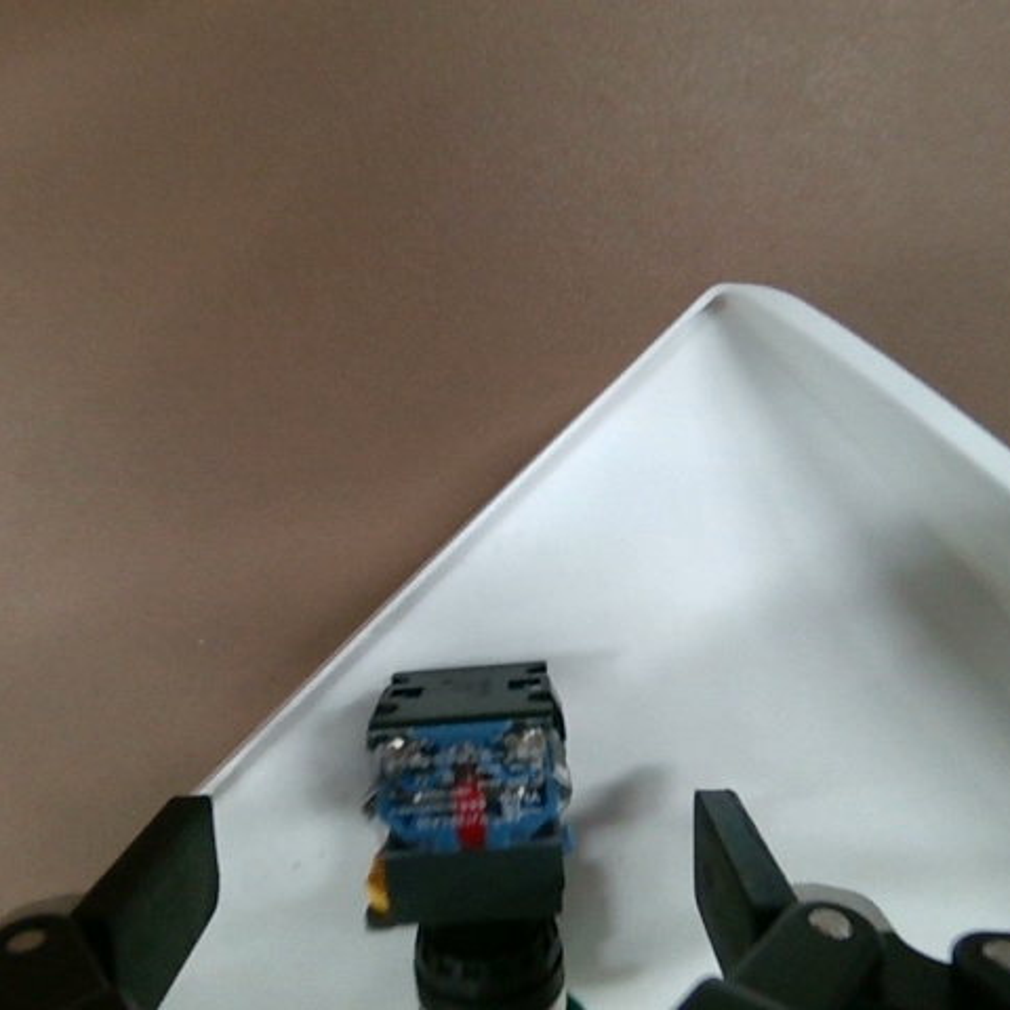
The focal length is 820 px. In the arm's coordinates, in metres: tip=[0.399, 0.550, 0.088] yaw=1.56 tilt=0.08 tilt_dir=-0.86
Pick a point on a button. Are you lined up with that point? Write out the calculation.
Button: pixel (466, 783)
Spot straight below the gripper: (465, 755)
Gap right in the image ≈ 0.000 m
Gap up in the image ≈ -0.005 m
Image right, in the arm's axes = (cos(yaw), sin(yaw)) = (cos(1.56), sin(1.56)) = (0.011, 1.000)
Image up, in the arm's axes = (-sin(yaw), cos(yaw)) = (-1.000, 0.011)
Move = gap right × image right + gap up × image up = 0.000 × (0.011, 1.000) + (-0.005) × (-1.000, 0.011) = (0.005, 0.000) m
New position = tip + move = (0.399, 0.550) + (0.005, 0.000) = (0.404, 0.550) m
Length of the move = √(0.005² + 0.000²) = 0.005 m
Lined up (within 0.02 m)? 0.005 < 0.02, so yes
